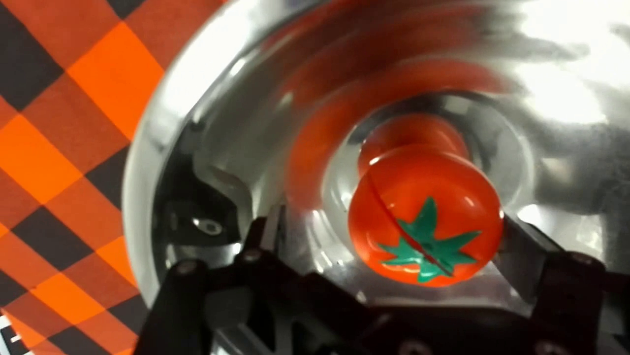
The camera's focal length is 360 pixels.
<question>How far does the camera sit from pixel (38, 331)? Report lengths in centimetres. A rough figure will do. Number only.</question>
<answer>29</answer>
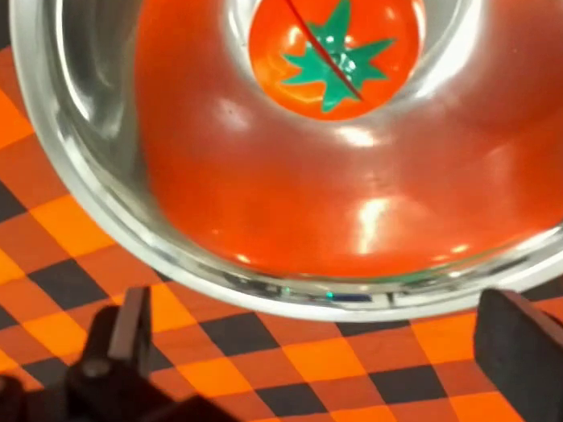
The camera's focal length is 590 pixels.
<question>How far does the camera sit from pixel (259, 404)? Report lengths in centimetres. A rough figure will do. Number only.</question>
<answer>44</answer>
